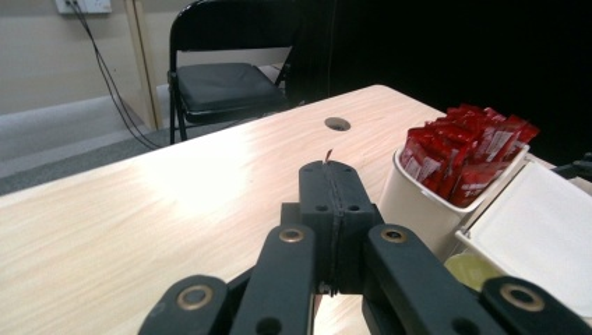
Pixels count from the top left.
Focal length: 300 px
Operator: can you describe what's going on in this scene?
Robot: a dark gripper reaches out over a light wood table. to the right there's a whitish container full of shiny red packets with a pale lid-like panel beside it. a black chair sits behind the table, near a wall with some cables.
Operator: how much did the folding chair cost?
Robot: can't tell from the photo
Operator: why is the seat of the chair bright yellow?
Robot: the chair's seat is actually black, not yellow.
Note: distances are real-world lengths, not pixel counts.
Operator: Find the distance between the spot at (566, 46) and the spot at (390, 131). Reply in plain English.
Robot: Roughly 73.5 cm in a straight line.
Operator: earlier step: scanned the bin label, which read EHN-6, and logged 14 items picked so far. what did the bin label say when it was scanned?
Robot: it read EHN-6
